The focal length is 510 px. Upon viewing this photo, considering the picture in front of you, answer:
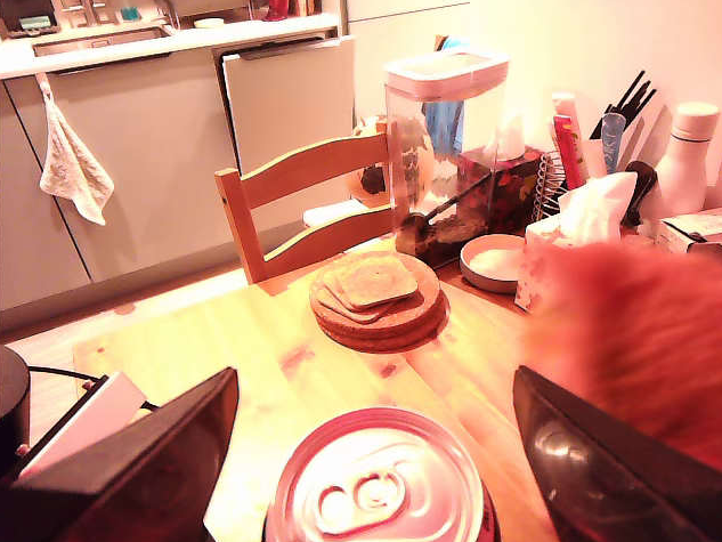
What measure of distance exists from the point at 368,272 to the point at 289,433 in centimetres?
24.9

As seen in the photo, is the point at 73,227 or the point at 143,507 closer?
the point at 143,507

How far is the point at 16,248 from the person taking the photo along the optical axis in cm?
168.1

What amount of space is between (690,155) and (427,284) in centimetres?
34.2

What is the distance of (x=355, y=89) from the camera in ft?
6.160

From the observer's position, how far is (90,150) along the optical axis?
5.324 ft

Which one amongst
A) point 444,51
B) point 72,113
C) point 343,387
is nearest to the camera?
point 343,387

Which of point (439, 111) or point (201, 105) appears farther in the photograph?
point (201, 105)

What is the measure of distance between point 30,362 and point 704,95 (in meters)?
1.933

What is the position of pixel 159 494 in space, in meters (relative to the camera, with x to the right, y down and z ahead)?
(-0.036, 0.040, 0.092)

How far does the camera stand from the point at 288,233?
81.86 inches

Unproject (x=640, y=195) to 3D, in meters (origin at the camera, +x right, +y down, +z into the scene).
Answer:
(0.335, -0.090, 0.619)

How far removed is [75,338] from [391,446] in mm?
1944

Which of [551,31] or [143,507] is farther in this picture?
[551,31]

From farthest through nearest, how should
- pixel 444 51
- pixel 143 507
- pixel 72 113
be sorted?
pixel 72 113 → pixel 444 51 → pixel 143 507

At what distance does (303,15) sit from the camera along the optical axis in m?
1.835

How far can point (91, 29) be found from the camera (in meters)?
1.825

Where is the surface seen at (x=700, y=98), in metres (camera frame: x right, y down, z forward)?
(0.383, -0.194, 0.580)

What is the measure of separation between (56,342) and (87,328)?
0.104 metres

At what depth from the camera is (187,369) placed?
654 millimetres

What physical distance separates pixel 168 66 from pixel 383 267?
1.239m

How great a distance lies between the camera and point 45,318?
1.863 metres

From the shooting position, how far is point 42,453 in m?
0.229
